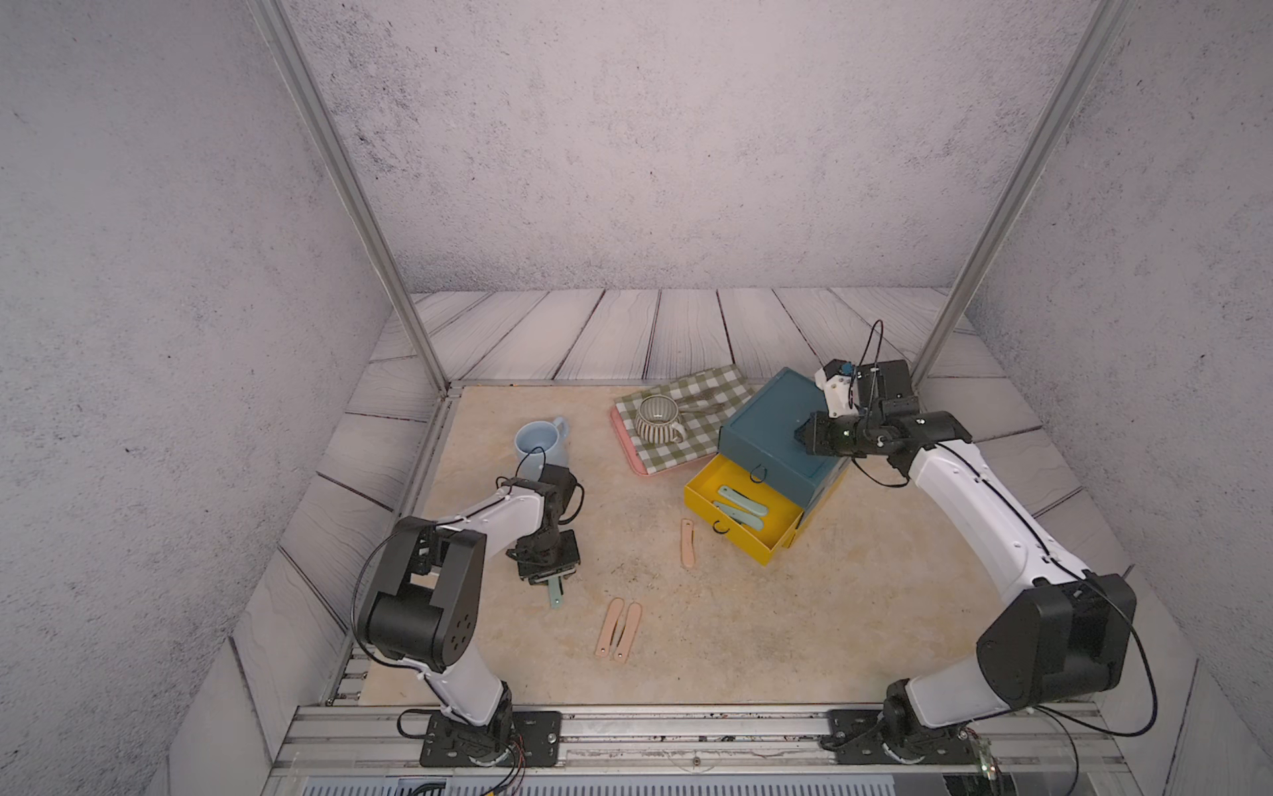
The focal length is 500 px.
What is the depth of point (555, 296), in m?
1.090
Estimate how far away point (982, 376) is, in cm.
102.4
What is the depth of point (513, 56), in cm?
76.8
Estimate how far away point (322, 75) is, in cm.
77.9
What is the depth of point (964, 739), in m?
0.736
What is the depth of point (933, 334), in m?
1.149
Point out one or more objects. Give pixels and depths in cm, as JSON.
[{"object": "green striped ceramic cup", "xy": [657, 422], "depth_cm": 106.0}, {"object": "aluminium base rail", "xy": [1061, 741], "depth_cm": 74.9}, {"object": "teal drawer cabinet box", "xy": [777, 457], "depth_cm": 81.2}]
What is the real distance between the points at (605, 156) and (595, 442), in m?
0.569
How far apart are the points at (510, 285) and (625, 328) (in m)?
0.267
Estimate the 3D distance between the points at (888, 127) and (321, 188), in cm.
95.3
